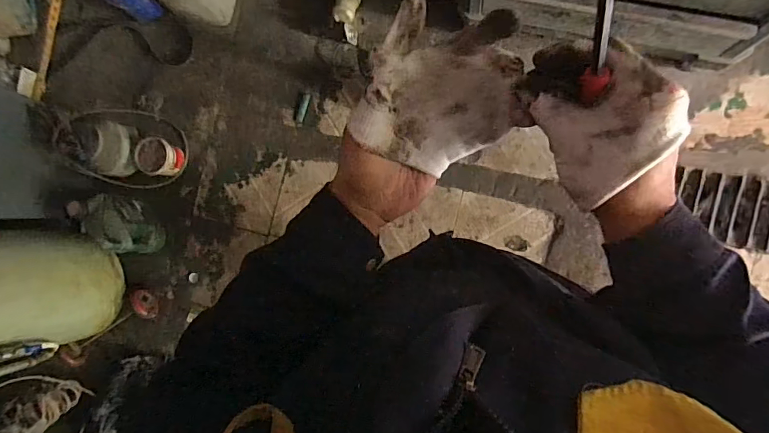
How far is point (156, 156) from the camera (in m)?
1.557
